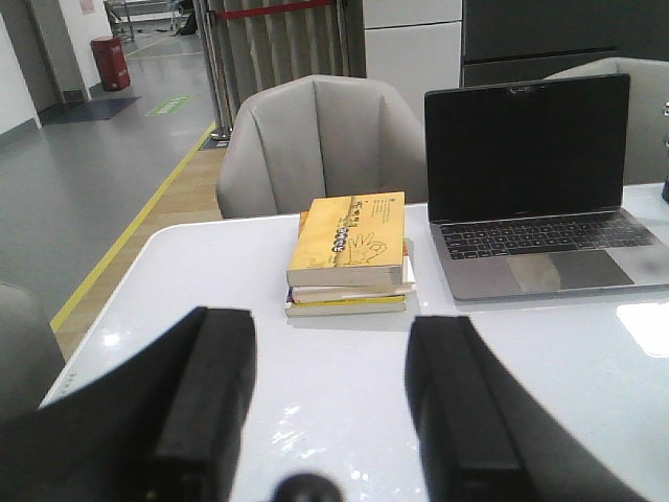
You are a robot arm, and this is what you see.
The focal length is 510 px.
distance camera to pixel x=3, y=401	0.70 meters.
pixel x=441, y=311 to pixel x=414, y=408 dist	0.55 meters.
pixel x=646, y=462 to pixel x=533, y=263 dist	0.30 meters.
